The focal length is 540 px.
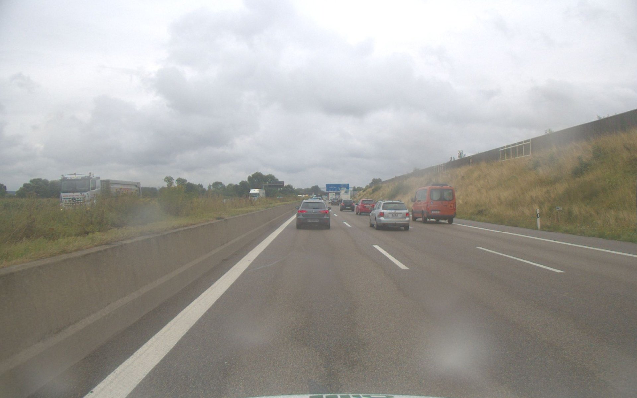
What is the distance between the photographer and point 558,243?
63.6 feet

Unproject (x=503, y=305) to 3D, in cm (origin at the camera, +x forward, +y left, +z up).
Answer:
(797, -268, -156)

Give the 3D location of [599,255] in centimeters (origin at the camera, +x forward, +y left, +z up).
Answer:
(1547, -795, -165)

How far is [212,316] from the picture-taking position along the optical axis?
22.6ft

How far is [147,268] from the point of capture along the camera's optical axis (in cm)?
728

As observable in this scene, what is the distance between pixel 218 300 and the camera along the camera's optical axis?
8.00 m

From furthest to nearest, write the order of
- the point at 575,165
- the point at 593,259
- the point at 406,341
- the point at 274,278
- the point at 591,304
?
the point at 575,165
the point at 593,259
the point at 274,278
the point at 591,304
the point at 406,341

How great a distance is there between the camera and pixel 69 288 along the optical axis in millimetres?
4934

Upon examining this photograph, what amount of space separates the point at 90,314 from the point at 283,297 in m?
3.45

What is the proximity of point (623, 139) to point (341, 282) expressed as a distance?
3777cm

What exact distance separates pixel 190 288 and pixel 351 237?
12.8 m

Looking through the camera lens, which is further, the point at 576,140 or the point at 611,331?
the point at 576,140

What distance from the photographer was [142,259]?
7.15m

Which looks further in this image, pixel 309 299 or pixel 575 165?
pixel 575 165

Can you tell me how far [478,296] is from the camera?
883 cm

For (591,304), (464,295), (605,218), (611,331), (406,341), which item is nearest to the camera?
(406,341)

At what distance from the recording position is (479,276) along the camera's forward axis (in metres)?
10.9

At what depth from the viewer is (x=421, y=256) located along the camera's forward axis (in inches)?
574

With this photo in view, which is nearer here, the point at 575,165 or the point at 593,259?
the point at 593,259

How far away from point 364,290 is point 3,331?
6016 mm

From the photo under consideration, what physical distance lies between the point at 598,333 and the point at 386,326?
8.20 feet

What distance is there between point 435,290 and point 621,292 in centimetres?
326

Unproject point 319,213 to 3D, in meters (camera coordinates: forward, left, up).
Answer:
(25.26, 0.20, -0.80)
